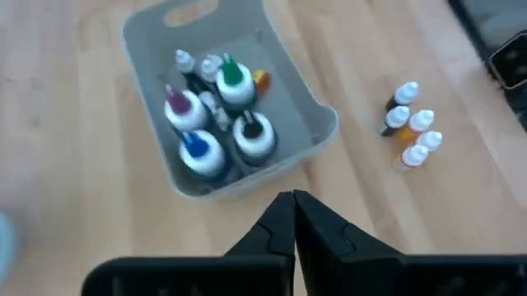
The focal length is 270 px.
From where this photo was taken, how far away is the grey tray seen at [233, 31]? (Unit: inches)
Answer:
11.5 inches
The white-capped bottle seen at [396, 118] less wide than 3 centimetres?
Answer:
yes
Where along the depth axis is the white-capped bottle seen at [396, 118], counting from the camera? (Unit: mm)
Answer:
254 millimetres
